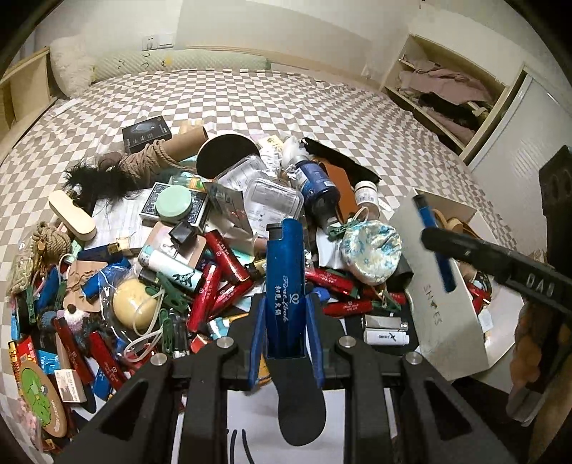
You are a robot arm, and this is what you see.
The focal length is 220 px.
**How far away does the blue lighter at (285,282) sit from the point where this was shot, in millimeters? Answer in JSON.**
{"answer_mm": 117}

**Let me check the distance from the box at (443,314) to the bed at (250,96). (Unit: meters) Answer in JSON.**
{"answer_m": 0.780}

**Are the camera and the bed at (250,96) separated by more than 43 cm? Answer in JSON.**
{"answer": true}

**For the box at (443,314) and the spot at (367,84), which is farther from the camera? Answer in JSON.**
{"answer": "spot at (367,84)"}

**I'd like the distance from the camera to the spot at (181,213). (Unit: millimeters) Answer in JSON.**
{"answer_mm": 247}

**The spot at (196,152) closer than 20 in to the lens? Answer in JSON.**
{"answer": true}

